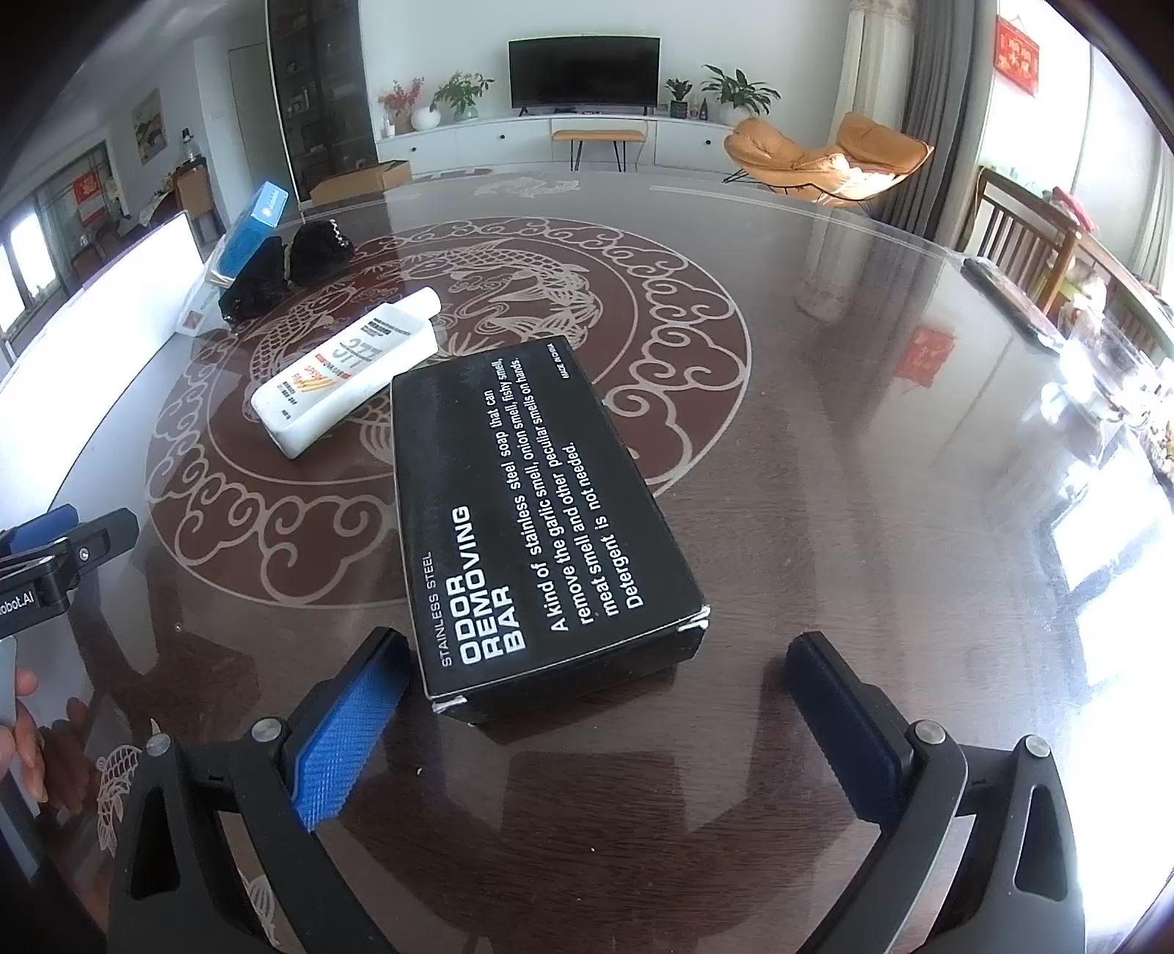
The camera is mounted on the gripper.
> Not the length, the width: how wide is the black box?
About 6 centimeters
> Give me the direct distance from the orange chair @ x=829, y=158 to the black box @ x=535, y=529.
About 187 centimeters
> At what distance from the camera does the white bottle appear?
About 17 centimeters
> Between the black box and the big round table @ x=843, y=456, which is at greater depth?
The big round table
